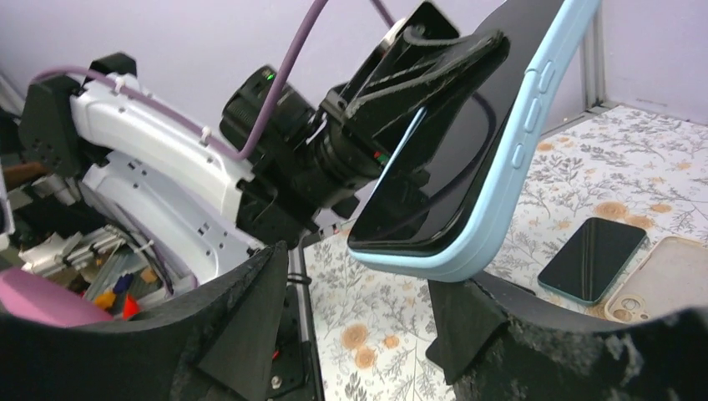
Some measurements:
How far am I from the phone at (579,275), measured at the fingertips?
My estimate: 0.397 m.
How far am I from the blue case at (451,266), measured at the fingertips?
My estimate: 0.060 m.
